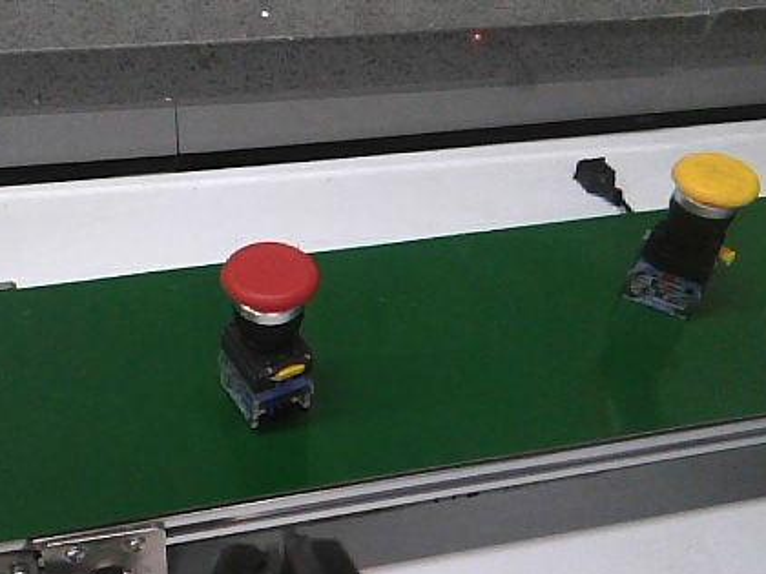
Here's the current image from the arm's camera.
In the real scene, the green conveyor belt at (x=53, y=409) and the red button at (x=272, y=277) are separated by 123 mm, point to point.
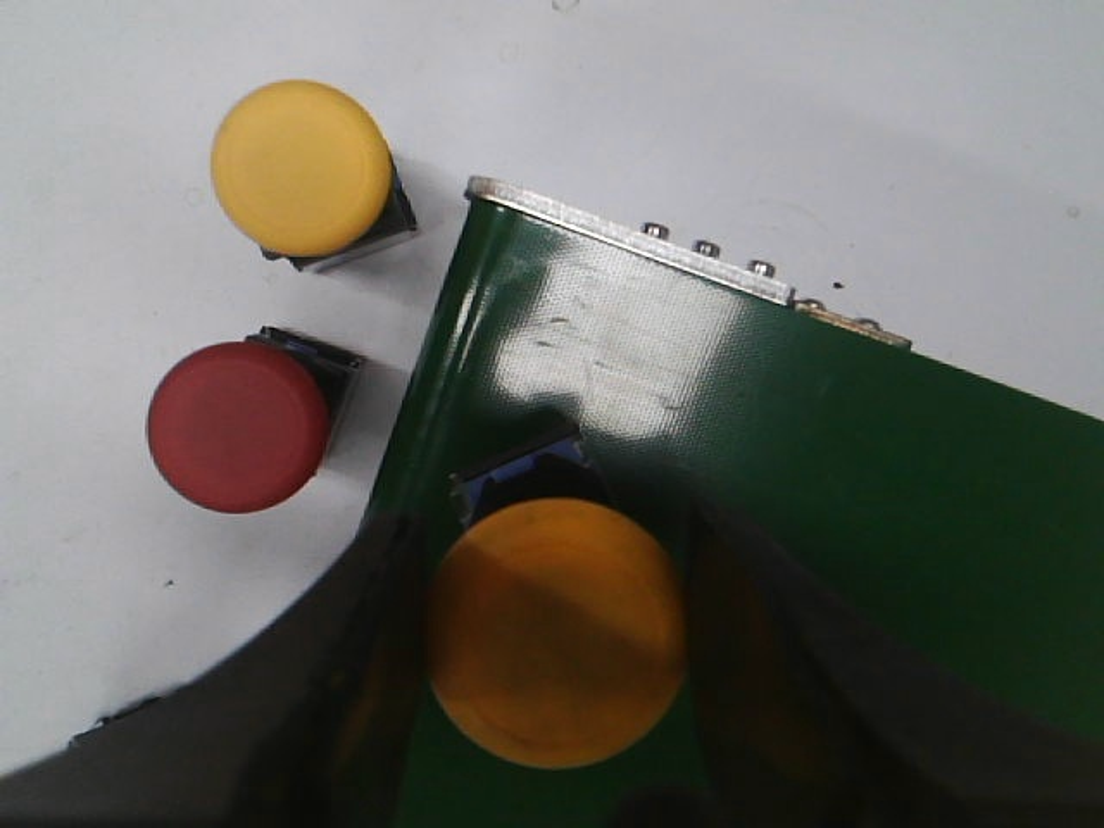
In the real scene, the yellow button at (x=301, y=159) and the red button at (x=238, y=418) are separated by 59 mm, point to point.
